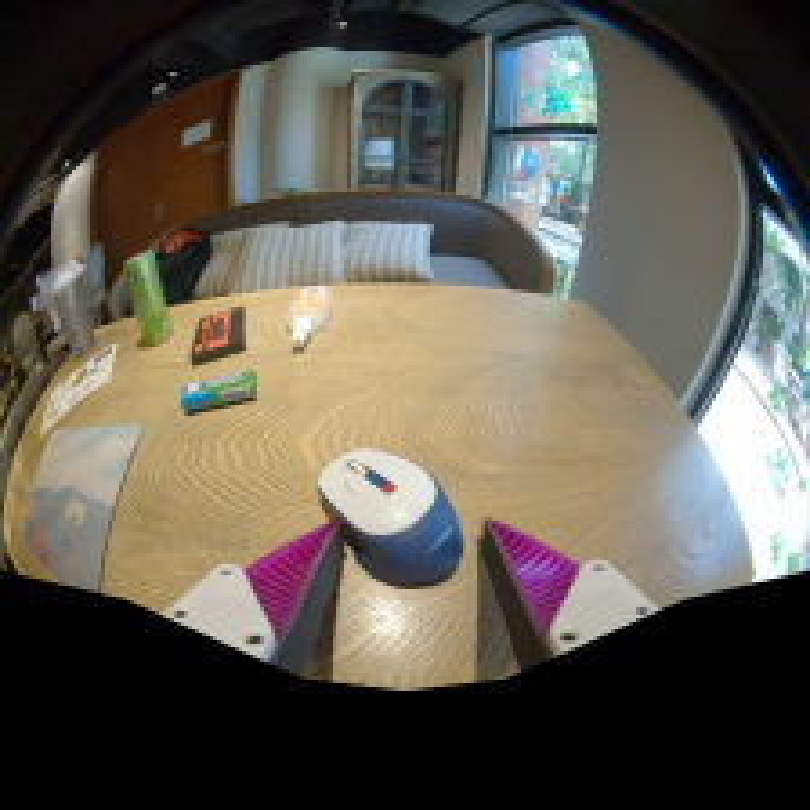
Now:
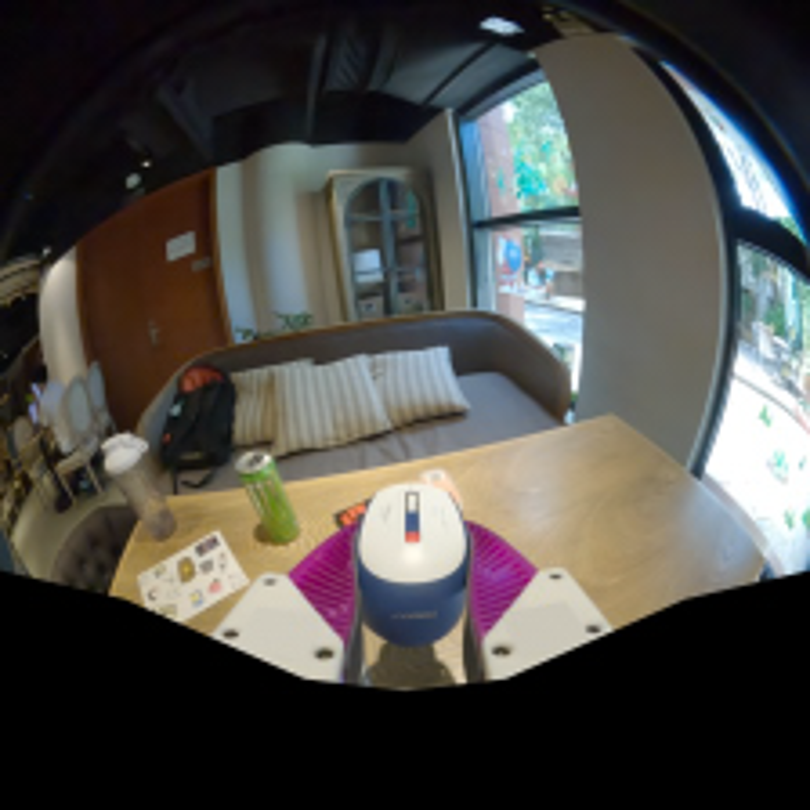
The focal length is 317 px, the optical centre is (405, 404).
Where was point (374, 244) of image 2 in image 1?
[389, 135]
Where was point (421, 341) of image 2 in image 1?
[404, 216]
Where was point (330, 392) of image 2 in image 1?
[294, 250]
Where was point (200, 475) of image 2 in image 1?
hidden
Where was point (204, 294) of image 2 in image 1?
[212, 174]
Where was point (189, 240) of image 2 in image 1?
[206, 127]
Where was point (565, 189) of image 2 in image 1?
[589, 110]
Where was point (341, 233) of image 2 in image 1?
[356, 122]
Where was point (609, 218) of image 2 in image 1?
[624, 134]
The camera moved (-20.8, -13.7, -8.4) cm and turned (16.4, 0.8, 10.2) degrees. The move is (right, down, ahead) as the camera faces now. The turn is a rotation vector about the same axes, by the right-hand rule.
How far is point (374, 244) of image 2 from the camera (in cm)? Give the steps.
In image 1: (389, 135)
Lens distortion: too large to triangulate
Estimated depth ~ 230.8 cm
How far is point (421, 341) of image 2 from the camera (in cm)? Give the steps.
In image 1: (404, 216)
Lens distortion: too large to triangulate
Estimated depth ~ 146.0 cm
